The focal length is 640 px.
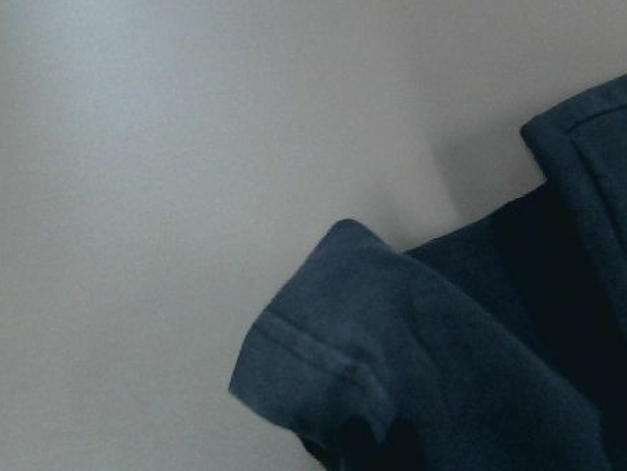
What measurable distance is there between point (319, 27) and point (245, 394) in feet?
0.529

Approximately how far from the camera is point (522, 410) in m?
0.187

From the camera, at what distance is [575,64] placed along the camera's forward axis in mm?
266

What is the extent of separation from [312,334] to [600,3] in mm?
205

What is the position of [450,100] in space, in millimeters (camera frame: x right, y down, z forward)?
(55, -55, 258)

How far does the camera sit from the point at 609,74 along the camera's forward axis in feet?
0.870

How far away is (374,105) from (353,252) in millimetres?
87

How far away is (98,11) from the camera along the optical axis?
0.879 ft

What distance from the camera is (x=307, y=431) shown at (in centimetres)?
16.5

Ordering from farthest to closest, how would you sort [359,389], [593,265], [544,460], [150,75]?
[150,75]
[593,265]
[544,460]
[359,389]

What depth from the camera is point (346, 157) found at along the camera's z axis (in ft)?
0.819

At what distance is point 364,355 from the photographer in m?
0.172

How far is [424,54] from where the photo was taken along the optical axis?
26.5cm

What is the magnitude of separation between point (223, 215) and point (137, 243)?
33 mm

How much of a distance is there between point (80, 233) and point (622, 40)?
0.234 m

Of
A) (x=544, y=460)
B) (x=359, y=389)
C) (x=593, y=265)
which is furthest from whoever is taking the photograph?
(x=593, y=265)

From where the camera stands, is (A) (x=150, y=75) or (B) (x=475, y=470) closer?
(B) (x=475, y=470)

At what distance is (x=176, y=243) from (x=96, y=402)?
61 millimetres

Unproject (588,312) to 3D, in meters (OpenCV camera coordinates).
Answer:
(0.099, 0.028, 0.231)

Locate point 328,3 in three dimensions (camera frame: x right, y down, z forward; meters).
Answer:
(0.006, -0.098, 0.271)

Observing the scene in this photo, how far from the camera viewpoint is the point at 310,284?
7.34 inches

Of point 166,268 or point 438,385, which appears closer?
point 438,385
